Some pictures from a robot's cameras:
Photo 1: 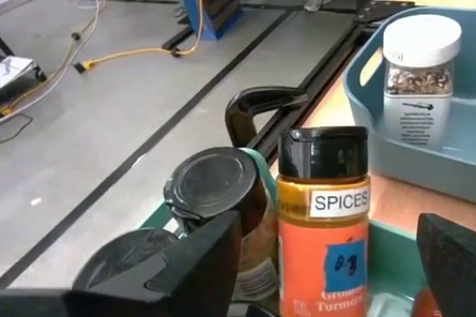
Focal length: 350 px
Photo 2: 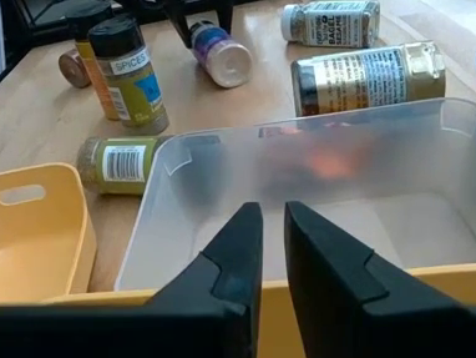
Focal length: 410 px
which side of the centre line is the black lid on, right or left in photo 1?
right
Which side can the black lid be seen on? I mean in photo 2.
left
